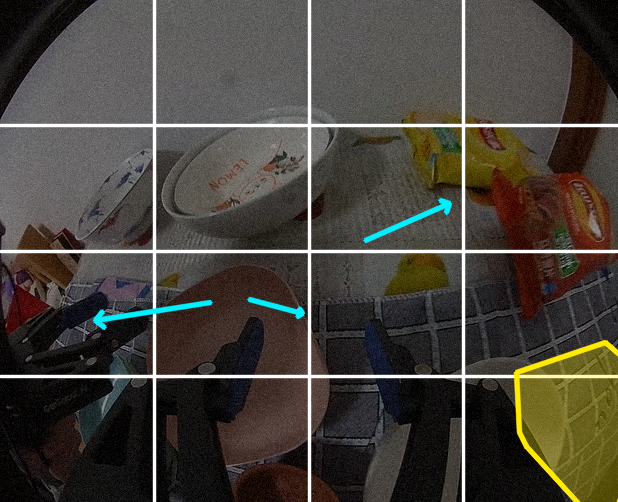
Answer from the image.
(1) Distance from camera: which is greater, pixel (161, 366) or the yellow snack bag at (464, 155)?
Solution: The yellow snack bag at (464, 155)
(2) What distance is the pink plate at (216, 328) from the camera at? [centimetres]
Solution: 18.4cm
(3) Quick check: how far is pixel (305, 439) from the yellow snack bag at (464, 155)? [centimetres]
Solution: 26.8cm
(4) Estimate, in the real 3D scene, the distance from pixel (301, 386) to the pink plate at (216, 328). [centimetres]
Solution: 8.9cm
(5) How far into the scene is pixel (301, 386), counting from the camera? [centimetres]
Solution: 14.0cm
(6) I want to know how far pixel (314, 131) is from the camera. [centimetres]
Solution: 23.6cm
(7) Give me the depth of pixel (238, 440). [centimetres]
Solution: 12.7cm
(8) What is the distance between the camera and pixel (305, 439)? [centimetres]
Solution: 10.9cm
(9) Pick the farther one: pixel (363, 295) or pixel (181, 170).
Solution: Pixel (181, 170)
